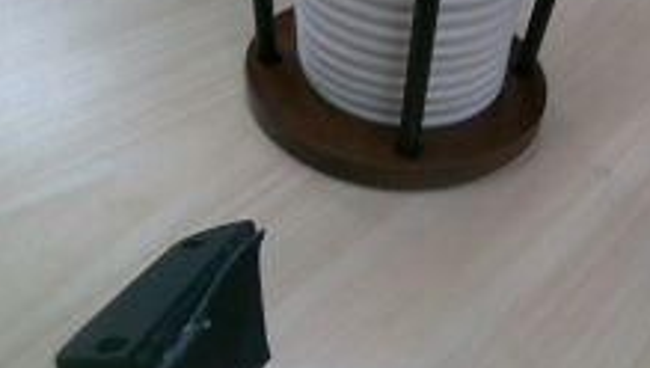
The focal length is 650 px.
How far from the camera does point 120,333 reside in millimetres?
69

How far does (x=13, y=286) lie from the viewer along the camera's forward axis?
0.176 meters

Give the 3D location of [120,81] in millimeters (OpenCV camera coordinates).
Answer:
(-68, -35, 237)

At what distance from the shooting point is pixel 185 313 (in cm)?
7.5

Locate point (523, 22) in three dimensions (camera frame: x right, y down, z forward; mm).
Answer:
(89, -73, 281)

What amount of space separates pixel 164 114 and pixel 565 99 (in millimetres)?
147

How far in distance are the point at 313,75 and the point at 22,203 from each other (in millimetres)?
92

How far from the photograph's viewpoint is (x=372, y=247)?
187 millimetres

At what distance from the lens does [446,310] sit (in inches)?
6.78

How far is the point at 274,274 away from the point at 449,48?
0.082 meters

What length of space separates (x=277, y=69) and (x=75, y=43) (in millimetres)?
76

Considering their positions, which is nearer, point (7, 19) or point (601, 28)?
point (7, 19)

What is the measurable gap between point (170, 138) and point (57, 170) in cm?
3.3

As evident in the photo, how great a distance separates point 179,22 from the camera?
0.868 ft

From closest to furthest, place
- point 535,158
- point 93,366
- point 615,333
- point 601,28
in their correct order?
point 93,366 → point 615,333 → point 535,158 → point 601,28

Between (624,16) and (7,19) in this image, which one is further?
(624,16)

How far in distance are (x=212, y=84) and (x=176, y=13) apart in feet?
0.158

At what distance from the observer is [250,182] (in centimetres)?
20.5

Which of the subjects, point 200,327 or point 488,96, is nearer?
point 200,327

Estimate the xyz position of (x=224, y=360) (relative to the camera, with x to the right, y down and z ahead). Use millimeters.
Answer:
(-12, 22, 82)

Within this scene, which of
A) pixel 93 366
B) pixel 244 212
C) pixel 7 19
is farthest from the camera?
pixel 7 19

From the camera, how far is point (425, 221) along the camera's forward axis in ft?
0.642

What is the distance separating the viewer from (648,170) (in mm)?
216
